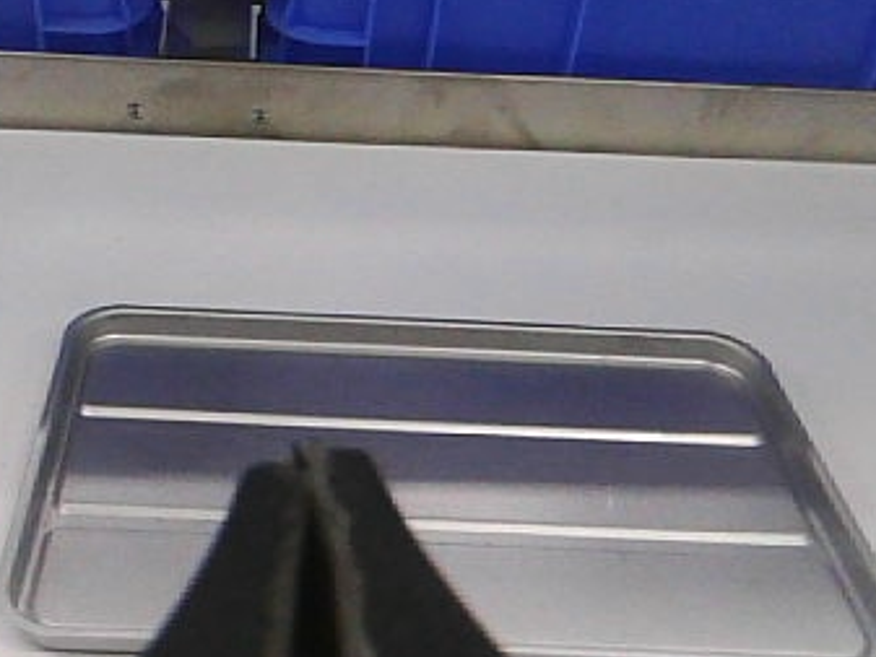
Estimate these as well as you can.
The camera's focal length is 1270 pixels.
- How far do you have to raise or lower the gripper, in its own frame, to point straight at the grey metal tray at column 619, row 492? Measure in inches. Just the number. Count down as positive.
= 5.5
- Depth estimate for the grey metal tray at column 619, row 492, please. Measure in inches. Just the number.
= 14.7
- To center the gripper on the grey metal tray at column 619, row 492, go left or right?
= right
